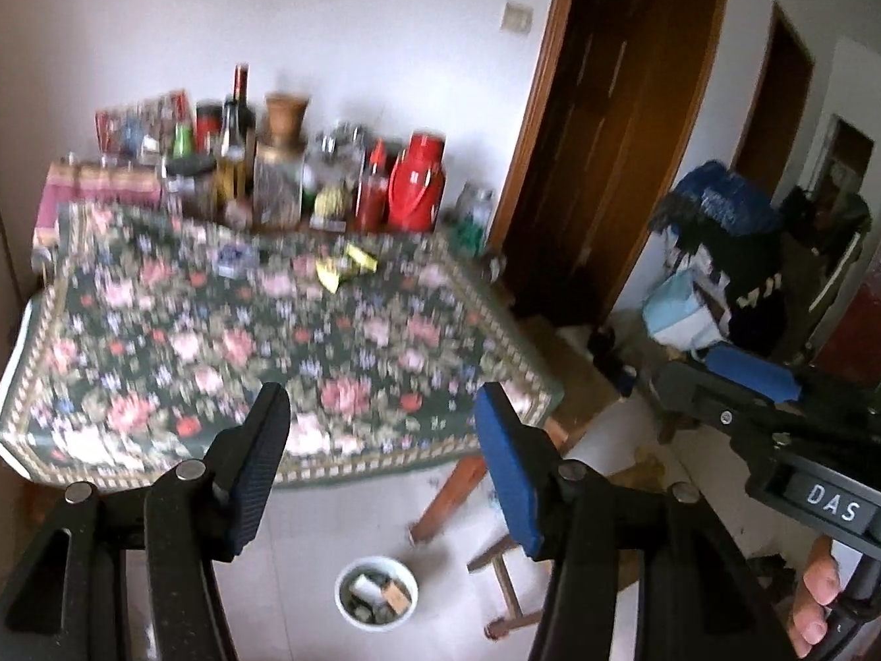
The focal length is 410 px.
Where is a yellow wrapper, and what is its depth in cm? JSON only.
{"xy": [362, 258], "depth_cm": 67.6}
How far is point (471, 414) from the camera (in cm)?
47.0
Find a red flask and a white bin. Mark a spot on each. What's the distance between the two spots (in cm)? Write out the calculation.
Red flask: at (417, 184), depth ≈ 73.6 cm
White bin: at (376, 594), depth ≈ 75.3 cm
Difference in the image plane ≈ 91.2 cm
Depth difference = 75.3 − 73.6 = 1.7 cm
Straight-line distance = √(difference in the image plane² + depth difference²) = √(91.2² + 1.7²) = 91.2 cm
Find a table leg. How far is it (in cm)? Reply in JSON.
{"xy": [445, 498], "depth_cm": 76.9}
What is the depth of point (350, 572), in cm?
74.4
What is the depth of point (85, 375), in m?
0.409
